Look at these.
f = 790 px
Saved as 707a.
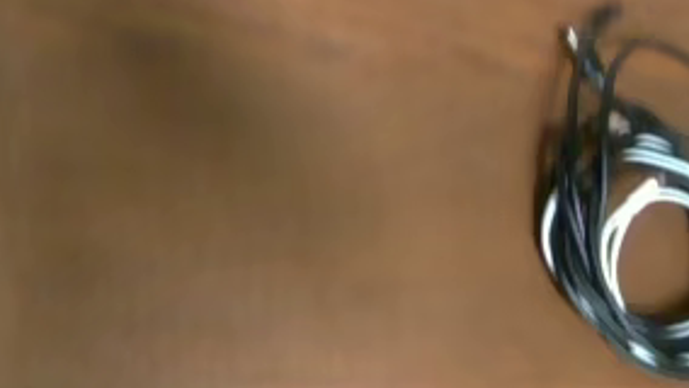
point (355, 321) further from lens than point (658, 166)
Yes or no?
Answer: no
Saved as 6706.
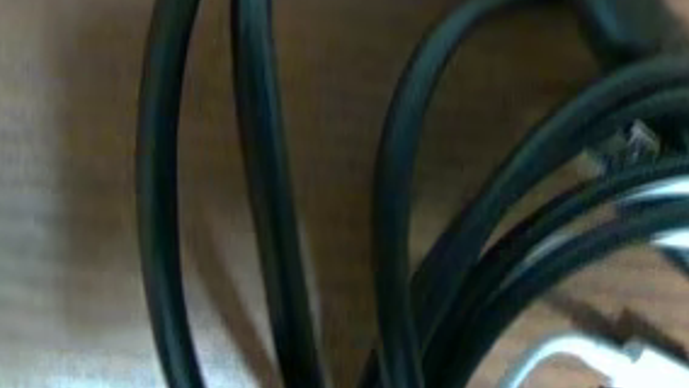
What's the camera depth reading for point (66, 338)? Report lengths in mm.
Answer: 127 millimetres
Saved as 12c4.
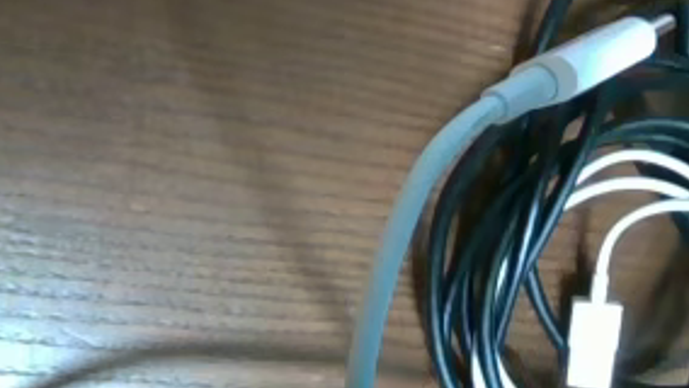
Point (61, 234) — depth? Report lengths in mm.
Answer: 173 millimetres
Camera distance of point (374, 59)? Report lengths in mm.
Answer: 197 millimetres
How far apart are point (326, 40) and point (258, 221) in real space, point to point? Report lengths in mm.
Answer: 47 millimetres
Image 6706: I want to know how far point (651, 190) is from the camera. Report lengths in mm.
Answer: 118 millimetres
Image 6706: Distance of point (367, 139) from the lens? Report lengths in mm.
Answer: 133 millimetres
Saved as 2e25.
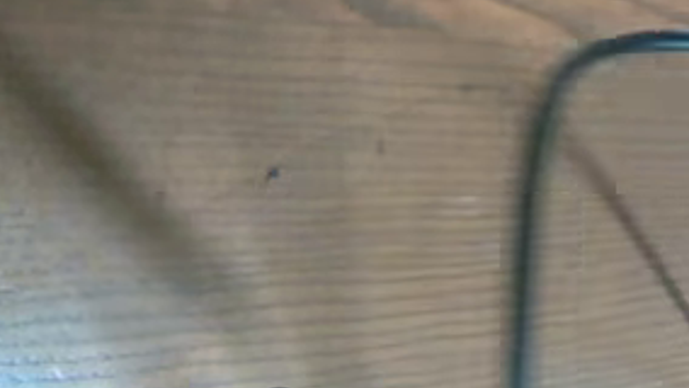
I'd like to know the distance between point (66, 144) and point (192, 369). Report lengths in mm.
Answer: 67 millimetres
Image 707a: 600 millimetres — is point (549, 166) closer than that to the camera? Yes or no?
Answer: yes
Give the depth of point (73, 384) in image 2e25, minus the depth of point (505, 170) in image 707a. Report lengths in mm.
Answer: -206 millimetres
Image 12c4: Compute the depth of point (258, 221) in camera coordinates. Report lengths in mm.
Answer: 191 millimetres
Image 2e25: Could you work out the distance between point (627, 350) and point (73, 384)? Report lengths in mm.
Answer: 200 millimetres
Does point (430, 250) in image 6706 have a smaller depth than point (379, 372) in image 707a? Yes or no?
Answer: yes
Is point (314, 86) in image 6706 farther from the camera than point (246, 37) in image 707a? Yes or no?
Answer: no
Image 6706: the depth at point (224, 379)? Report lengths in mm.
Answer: 133 millimetres
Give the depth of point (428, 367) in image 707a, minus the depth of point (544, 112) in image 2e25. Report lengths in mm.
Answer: 86 millimetres
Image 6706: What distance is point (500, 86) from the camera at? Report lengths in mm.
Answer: 137 millimetres
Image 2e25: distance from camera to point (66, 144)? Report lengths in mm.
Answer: 192 millimetres
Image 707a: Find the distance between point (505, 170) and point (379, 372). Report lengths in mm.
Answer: 123 millimetres
